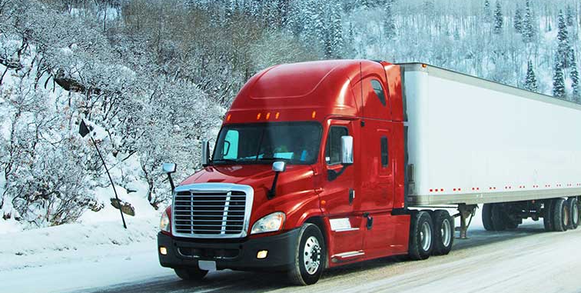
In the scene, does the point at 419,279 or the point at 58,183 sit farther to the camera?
the point at 58,183

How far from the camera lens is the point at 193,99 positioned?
44.5 metres

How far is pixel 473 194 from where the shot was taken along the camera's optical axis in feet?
52.8

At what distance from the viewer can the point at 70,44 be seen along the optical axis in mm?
50491

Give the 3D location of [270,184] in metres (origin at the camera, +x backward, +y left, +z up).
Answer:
(-10.69, 0.29, -0.56)

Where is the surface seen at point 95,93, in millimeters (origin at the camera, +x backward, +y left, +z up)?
(-45376, 12360, 3362)

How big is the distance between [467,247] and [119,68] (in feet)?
107

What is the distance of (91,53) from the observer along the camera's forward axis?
4860 cm

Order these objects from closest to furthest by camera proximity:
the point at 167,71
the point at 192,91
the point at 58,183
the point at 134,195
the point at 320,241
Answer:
the point at 320,241 → the point at 58,183 → the point at 134,195 → the point at 192,91 → the point at 167,71

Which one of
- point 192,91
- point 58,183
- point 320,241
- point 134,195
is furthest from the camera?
point 192,91

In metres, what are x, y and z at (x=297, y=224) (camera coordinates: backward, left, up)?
(-10.67, -0.11, -1.15)

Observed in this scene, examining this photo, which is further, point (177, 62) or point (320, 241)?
point (177, 62)

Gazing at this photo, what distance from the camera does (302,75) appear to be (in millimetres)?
12499

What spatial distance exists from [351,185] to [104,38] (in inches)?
1805

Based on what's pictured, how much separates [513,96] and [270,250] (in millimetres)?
10307

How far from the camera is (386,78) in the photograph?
1370cm

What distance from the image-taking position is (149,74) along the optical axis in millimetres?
49516

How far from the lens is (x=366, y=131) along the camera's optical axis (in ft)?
41.4

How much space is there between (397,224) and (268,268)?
3.98 meters

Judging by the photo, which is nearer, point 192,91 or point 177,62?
point 192,91

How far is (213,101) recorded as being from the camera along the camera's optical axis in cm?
5410

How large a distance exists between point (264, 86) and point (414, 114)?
328 centimetres

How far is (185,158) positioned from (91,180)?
621 cm
